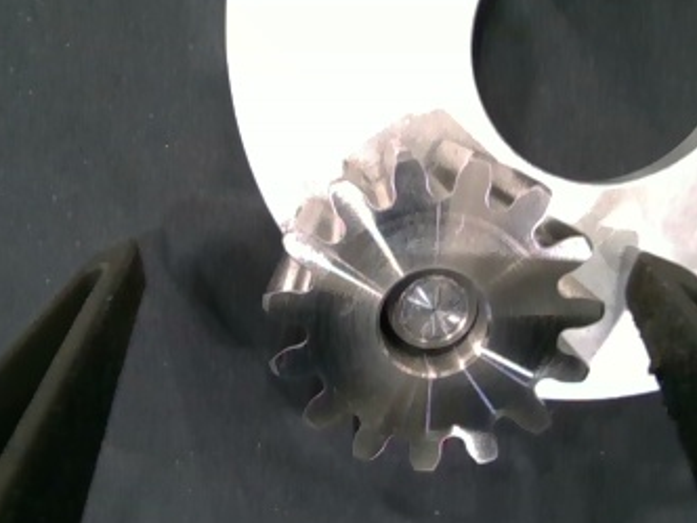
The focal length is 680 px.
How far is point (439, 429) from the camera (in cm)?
10.7
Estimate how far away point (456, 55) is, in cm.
12.3
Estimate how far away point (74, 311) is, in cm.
10.5
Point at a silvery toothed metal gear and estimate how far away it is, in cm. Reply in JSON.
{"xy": [429, 259], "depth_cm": 10.1}
